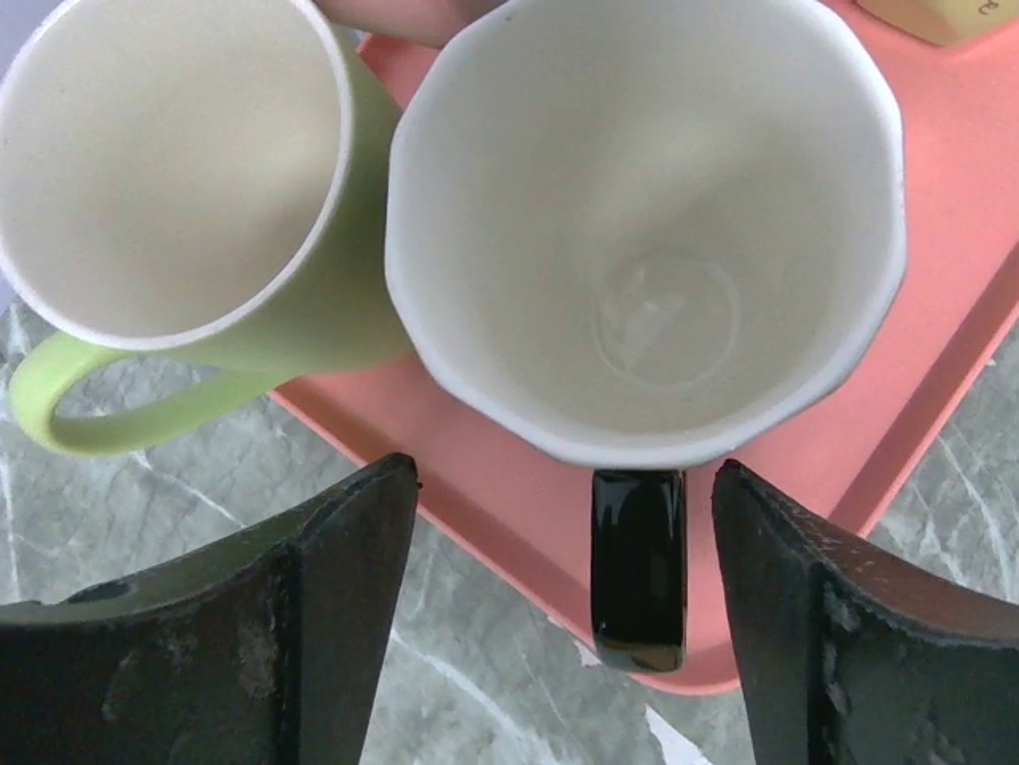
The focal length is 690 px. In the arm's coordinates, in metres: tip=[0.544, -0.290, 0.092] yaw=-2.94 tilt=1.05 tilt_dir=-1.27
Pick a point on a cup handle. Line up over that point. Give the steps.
Cup handle: at (639, 566)
Where the gripper would land: (560, 467)
Gap right in the picture ≈ 0.020 m
Gap up in the picture ≈ -0.016 m
Picture right, in the arm's axes = (cos(yaw), sin(yaw)) = (cos(-2.94), sin(-2.94)) = (-0.980, -0.200)
Picture up, in the arm's axes = (-sin(yaw), cos(yaw)) = (0.200, -0.980)
Move = gap right × picture right + gap up × picture up = 0.020 × (-0.980, -0.200) + (-0.016) × (0.200, -0.980) = (-0.023, 0.012) m
Target = tip + move = (0.544, -0.290) + (-0.023, 0.012) = (0.521, -0.278) m
Distance to move = √((-0.023)² + 0.012²) = 0.026 m
Lined up before the move (within 0.02 m)? 0.026 ≥ 0.02, so no
